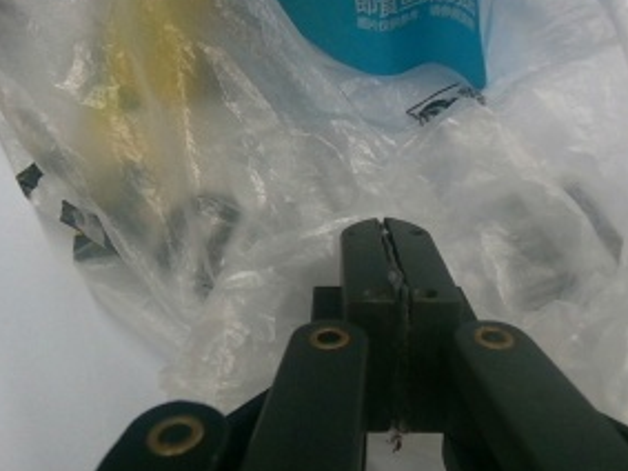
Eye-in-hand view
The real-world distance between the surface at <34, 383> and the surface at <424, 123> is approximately 12.5cm.
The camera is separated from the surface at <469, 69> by 14.2cm.
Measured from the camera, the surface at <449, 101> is 14.3cm away.
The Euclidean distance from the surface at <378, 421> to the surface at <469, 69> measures 10.8cm.
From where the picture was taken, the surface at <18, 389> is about 12.0cm away.
